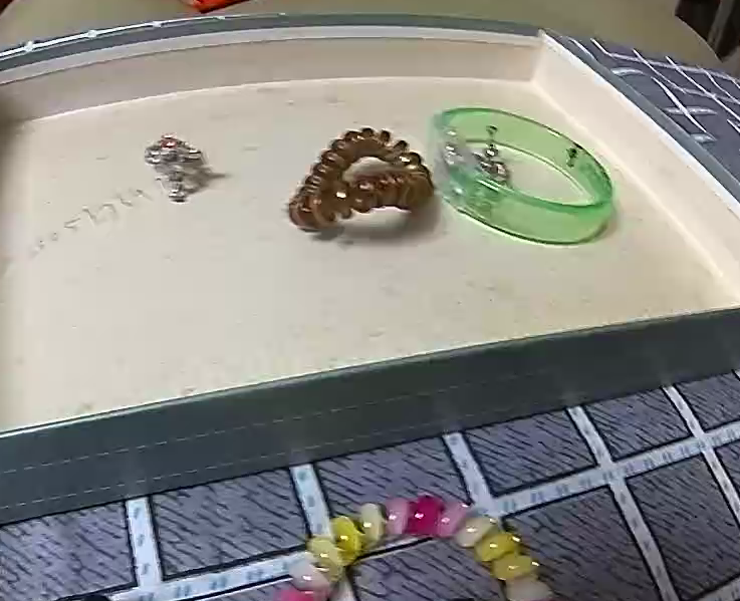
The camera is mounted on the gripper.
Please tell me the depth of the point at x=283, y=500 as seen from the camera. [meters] around 0.132 meters
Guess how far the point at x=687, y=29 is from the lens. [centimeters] around 83.5 centimeters
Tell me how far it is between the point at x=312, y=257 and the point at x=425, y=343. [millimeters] around 45 millimeters
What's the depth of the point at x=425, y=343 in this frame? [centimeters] around 16.9 centimeters
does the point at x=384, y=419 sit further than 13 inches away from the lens nope
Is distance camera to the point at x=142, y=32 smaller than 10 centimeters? nope
